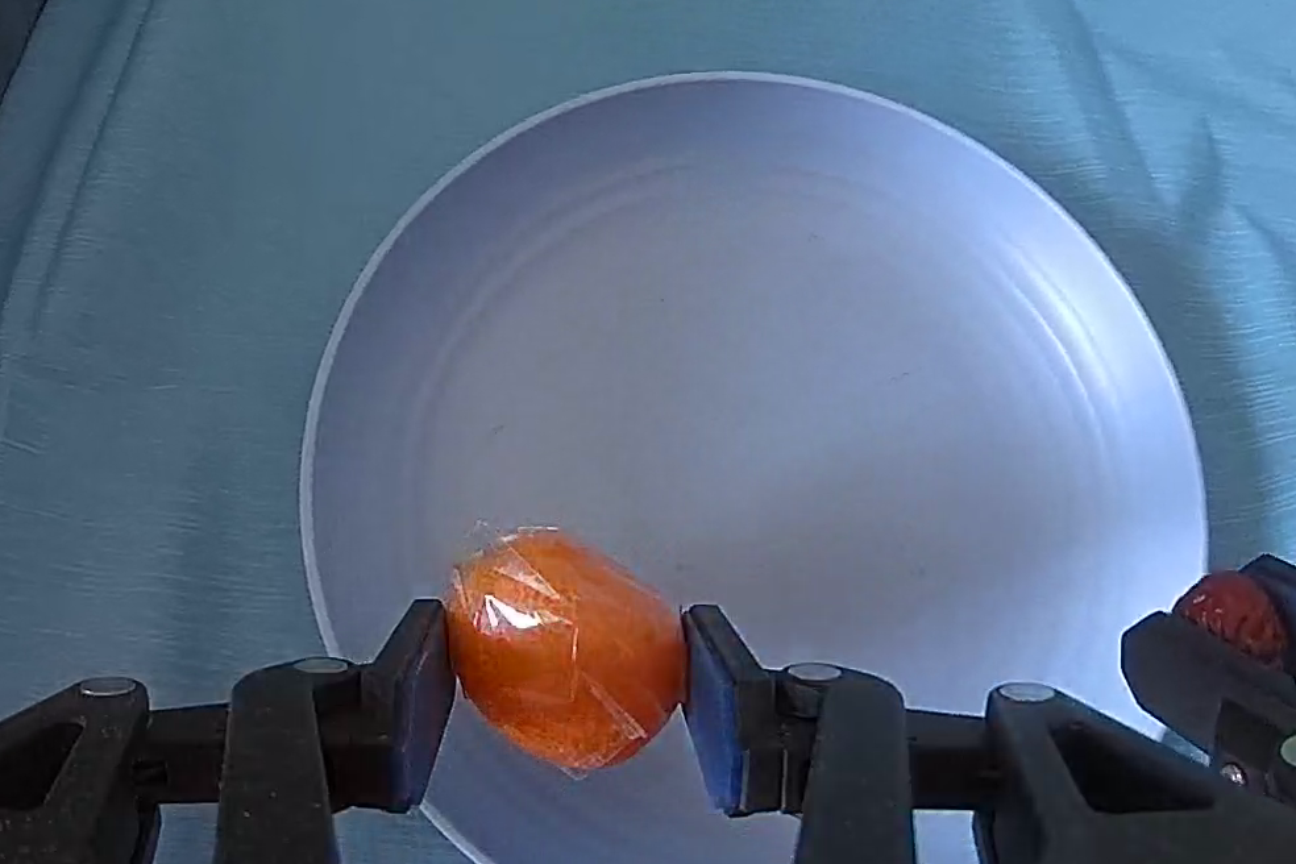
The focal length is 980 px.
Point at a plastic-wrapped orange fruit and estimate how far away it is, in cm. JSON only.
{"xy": [568, 663], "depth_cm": 13.1}
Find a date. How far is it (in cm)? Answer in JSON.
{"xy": [1234, 613], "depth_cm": 13.5}
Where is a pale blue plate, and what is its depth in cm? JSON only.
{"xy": [797, 327], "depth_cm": 22.3}
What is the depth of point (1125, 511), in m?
0.202
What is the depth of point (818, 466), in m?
0.212
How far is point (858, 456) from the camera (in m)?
0.213
